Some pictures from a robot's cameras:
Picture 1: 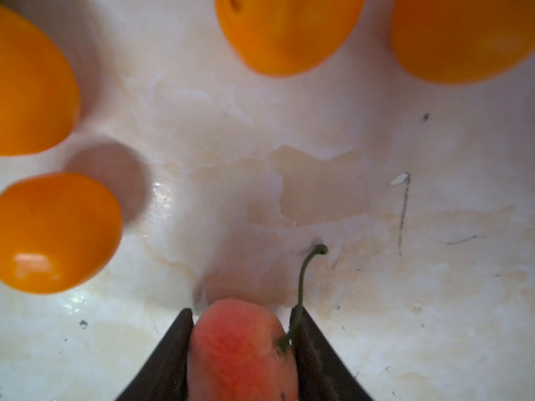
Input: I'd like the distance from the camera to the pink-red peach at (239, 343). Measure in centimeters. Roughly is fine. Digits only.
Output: 7
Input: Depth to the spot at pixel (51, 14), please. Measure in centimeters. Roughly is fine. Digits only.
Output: 5
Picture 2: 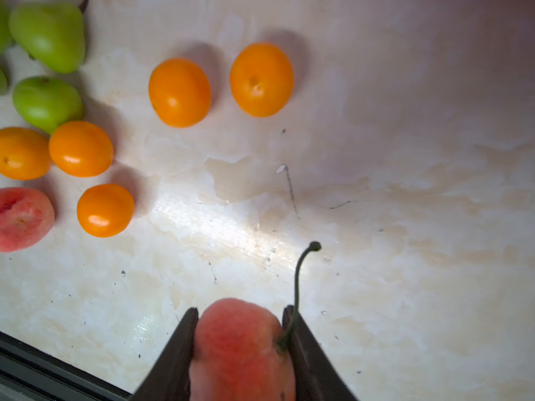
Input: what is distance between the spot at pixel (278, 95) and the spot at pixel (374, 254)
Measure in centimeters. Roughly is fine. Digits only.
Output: 11
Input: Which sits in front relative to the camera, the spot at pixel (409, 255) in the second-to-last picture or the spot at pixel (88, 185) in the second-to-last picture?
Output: spot at pixel (88, 185) in the second-to-last picture
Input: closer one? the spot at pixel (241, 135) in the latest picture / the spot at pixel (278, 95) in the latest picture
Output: spot at pixel (278, 95) in the latest picture
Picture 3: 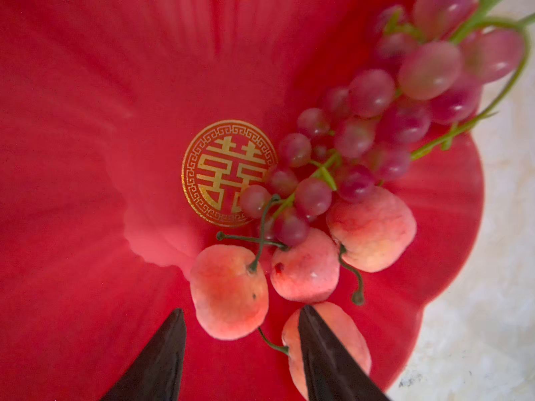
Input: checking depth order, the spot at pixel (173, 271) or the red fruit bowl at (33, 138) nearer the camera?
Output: red fruit bowl at (33, 138)
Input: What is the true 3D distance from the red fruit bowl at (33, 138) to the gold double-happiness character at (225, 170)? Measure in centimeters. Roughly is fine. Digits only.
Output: 9
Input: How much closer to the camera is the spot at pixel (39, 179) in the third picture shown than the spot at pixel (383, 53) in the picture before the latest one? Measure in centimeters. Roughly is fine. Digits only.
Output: 4
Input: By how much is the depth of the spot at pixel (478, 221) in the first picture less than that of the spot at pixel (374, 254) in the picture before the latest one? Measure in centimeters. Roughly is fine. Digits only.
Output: 5
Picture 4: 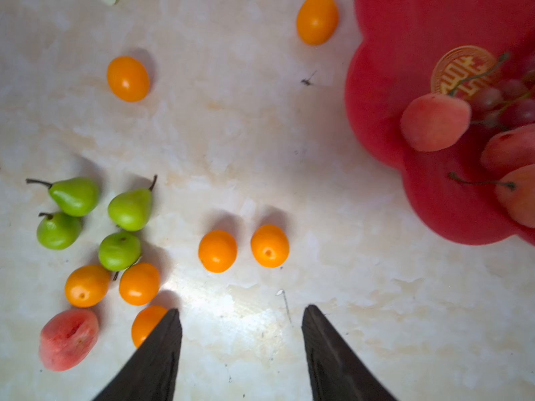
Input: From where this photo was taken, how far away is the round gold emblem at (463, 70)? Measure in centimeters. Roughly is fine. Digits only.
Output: 21
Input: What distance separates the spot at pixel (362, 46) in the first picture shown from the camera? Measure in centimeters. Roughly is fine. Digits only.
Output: 7
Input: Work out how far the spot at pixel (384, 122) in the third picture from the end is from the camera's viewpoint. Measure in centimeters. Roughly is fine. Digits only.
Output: 13
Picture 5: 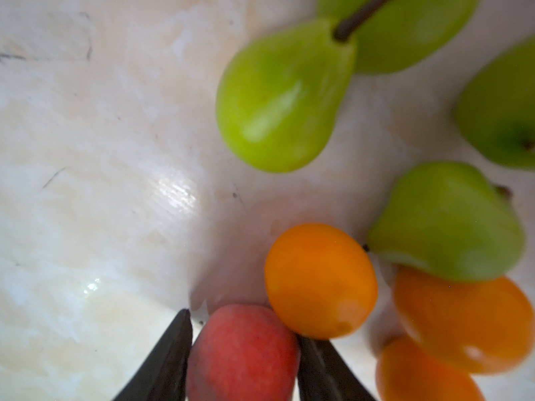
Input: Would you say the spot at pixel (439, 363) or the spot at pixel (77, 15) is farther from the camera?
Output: spot at pixel (439, 363)
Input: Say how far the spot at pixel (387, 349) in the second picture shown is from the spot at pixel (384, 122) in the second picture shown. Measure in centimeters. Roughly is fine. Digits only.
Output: 15
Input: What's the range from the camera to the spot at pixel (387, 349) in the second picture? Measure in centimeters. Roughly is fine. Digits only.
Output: 17
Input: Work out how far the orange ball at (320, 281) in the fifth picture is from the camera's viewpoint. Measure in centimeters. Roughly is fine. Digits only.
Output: 6
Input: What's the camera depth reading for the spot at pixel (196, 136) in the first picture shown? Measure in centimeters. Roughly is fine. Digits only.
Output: 7
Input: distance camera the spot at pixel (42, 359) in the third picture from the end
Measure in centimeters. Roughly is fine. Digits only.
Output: 8
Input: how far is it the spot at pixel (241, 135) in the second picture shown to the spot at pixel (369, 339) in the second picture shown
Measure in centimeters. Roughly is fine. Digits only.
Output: 16
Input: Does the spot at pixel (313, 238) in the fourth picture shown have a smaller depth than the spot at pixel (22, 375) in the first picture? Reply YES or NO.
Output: NO
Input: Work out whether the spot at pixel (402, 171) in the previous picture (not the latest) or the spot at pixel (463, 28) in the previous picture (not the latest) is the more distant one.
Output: spot at pixel (463, 28) in the previous picture (not the latest)
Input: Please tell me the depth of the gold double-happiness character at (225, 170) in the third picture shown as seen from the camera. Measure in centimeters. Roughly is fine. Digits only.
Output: 13
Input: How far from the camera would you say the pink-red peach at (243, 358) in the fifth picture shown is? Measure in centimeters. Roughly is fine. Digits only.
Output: 7
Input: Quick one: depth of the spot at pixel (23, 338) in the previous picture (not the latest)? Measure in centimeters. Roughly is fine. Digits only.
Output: 19
